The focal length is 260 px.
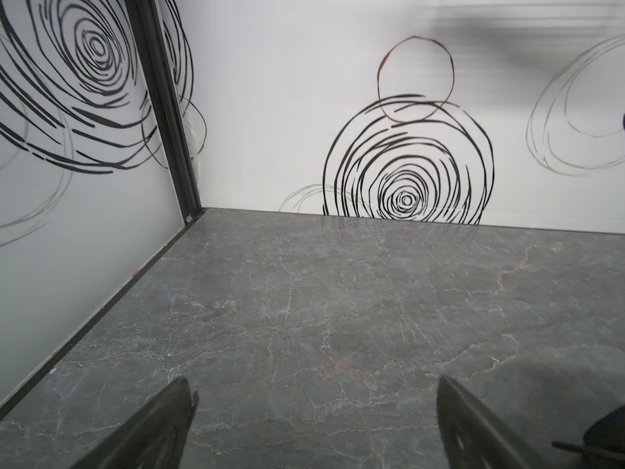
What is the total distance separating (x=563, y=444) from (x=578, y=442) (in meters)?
0.013

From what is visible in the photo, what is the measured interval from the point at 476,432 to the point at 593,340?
0.327m

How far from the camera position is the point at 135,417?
0.077 meters

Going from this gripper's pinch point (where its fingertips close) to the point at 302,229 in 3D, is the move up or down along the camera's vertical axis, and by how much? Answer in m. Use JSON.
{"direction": "up", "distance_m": 0.059}

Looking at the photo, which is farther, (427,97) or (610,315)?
(427,97)

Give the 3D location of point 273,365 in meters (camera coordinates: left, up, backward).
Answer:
(0.036, -0.114, -0.243)

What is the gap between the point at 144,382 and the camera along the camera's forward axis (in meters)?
0.230

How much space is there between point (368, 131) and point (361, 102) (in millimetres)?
46

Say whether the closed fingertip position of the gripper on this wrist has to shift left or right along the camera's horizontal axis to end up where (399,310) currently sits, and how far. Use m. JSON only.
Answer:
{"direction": "right", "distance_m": 0.100}

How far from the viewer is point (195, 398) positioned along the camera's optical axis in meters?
0.218

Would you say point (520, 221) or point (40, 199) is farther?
point (520, 221)

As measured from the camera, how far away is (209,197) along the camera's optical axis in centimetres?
56.0

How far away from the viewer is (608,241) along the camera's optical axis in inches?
16.68

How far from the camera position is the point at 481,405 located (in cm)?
21.3

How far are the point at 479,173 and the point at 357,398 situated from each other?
1.435ft

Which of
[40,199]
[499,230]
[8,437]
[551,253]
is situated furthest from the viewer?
[499,230]

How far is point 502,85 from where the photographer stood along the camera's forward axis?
0.413m

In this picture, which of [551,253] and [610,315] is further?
[551,253]

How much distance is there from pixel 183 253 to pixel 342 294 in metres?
0.242

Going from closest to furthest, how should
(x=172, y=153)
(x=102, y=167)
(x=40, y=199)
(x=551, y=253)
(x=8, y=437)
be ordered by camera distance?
(x=8, y=437)
(x=40, y=199)
(x=102, y=167)
(x=551, y=253)
(x=172, y=153)

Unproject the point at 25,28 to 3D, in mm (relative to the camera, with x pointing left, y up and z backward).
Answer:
(291, 196, -272)

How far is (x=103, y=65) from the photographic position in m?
0.357

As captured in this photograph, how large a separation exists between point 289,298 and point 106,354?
0.185 m

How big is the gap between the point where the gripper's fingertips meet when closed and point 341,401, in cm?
14.8

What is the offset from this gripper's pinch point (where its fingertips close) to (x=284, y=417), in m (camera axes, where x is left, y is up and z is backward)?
(0.022, -0.084, -0.113)

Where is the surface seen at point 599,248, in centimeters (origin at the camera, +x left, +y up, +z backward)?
(-45.3, -2.1, -40.6)

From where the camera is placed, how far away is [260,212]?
502 mm
